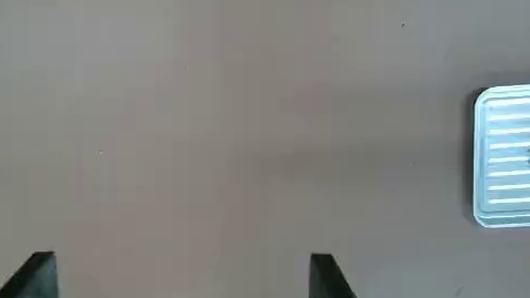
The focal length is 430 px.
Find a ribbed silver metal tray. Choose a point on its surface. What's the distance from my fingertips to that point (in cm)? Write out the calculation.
Where the fingertips would meet: pixel (186, 259), depth ≈ 15.6 cm
Ribbed silver metal tray: pixel (518, 119), depth ≈ 58.6 cm
Forward = object depth − fingertip depth = 58.6 − 15.6 = 43.0 cm
Right of the fingertips ≈ 43.5 cm
Down from the fingertips ≈ -5.2 cm
Distance = √(forward² + right² + down²) = √(43.0² + 43.5² + (-5.2)²) = 61.4 cm
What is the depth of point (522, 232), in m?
0.610
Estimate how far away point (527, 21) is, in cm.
57.2
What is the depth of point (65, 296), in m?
0.641
